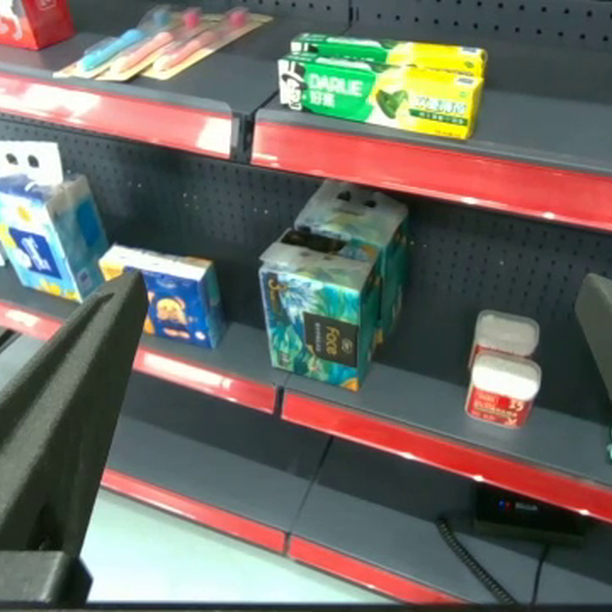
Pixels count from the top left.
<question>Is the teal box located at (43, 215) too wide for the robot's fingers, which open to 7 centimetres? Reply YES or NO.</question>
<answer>YES.</answer>
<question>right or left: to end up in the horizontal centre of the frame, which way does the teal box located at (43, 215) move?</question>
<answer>Right.</answer>
